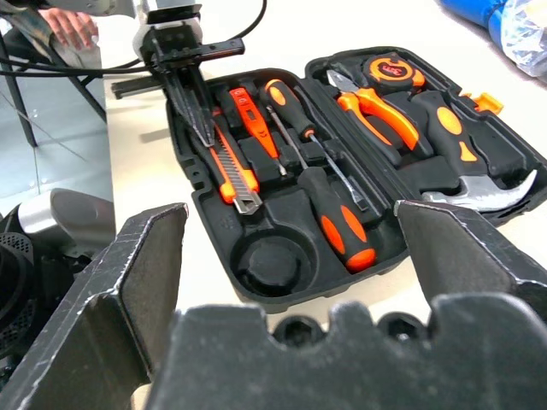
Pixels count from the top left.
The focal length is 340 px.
- distance from camera to the spot at pixel (355, 194)? Use centimetres.
- 26.8 centimetres.
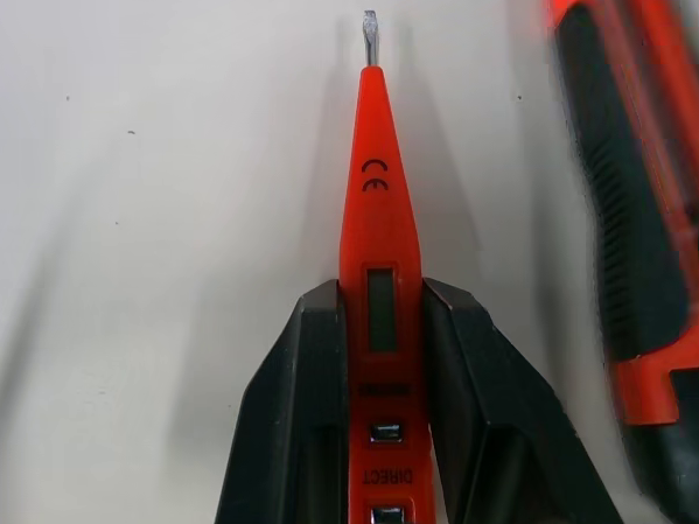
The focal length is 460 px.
- distance from camera to the spot at pixel (591, 269)? Use centimetres.
- 10.4 centimetres.
